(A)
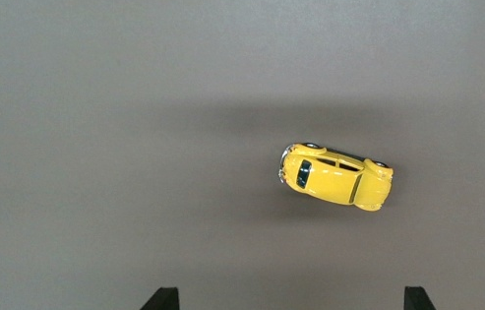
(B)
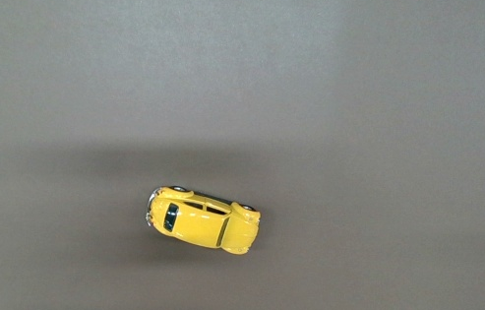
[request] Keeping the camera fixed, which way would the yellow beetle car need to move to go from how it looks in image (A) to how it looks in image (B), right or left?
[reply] left
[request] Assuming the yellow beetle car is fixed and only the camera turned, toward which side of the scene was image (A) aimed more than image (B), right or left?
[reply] left
